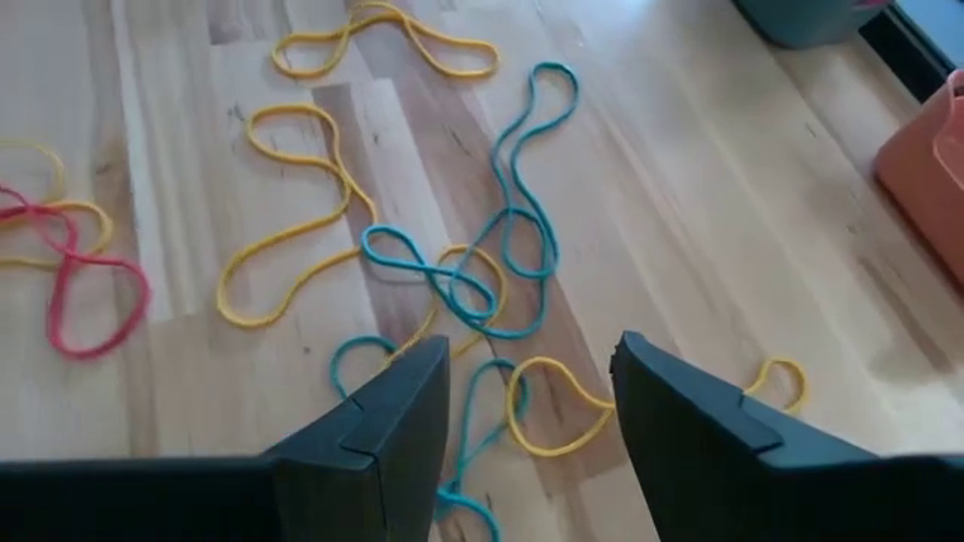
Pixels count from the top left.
Input: Does the hand show up to the left of the orange tub @ <922, 155> in the frame? Yes or no?
Output: Yes
Input: to line up with the teal basket @ <802, 23>, should the gripper go left or right?
Output: Right
Input: To drag the orange tub @ <922, 155> across to the teal basket @ <802, 23>, does it go up or down in the image?
Output: Up
Input: Hey, if I nudge the gripper 0.4 metres forward, are the fingertips going to end up short of the orange tub @ <922, 155>? Yes or no?
Output: No
